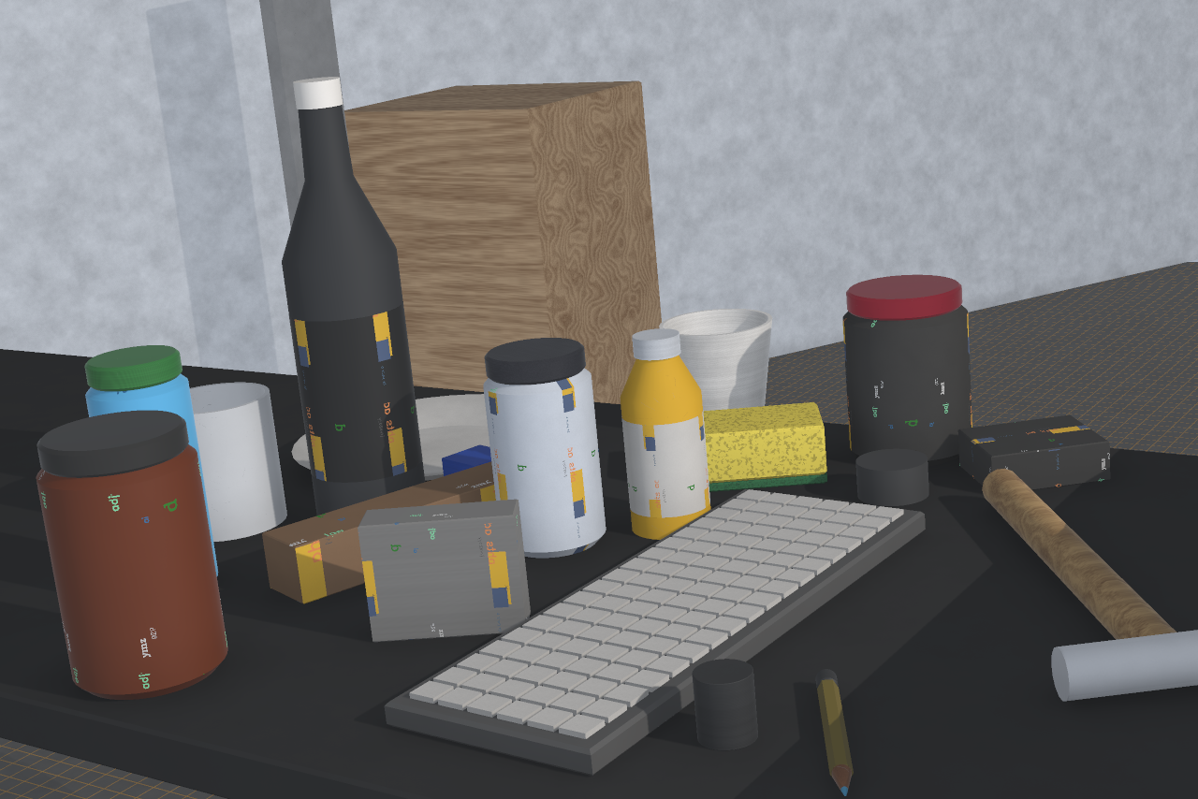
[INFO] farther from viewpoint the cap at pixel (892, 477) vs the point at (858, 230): point at (858, 230)
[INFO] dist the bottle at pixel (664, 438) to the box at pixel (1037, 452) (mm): 247
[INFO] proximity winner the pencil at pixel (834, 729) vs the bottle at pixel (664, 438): pencil
